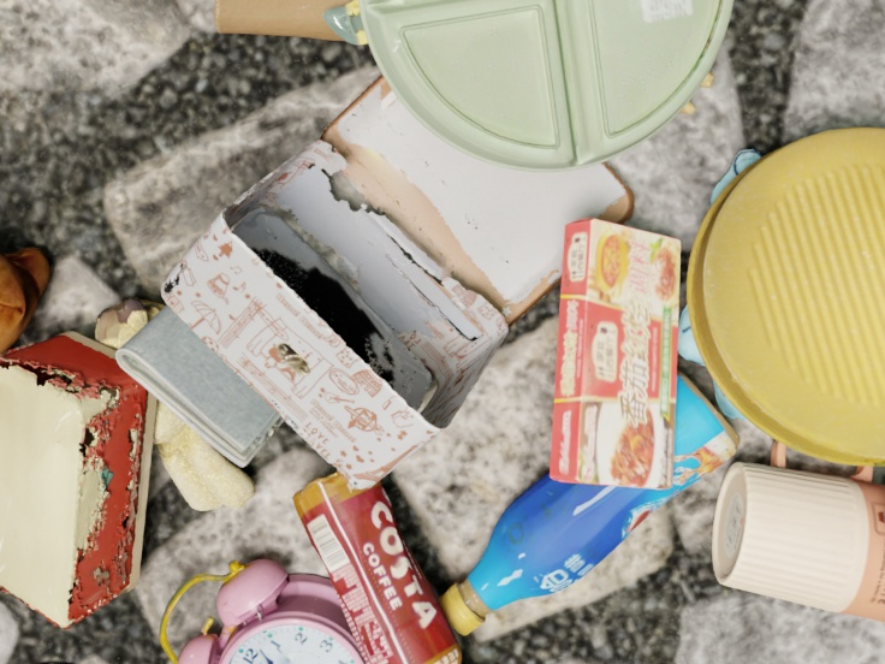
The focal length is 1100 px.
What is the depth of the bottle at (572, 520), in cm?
70.9
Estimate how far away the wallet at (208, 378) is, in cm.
68.7
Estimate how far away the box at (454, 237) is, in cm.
68.5
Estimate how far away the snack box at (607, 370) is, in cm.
65.5
